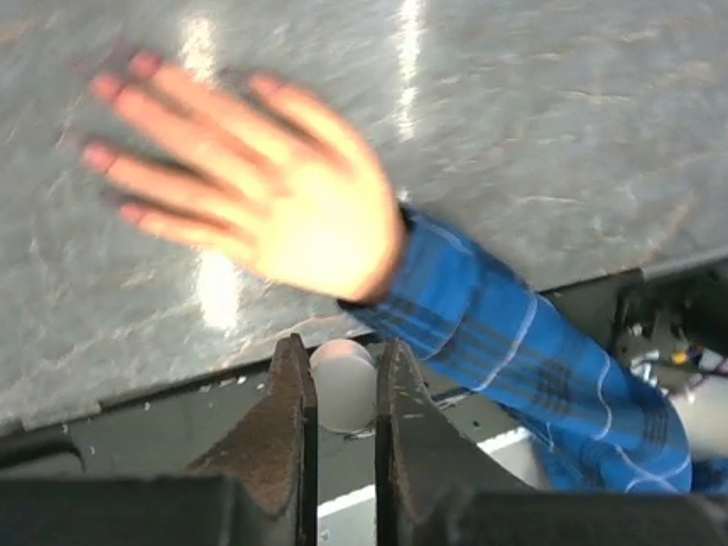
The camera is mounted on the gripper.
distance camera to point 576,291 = 50.9 cm
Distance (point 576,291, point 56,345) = 36.6 cm
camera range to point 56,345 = 32.4 cm
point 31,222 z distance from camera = 29.7 cm
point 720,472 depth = 65.7 cm
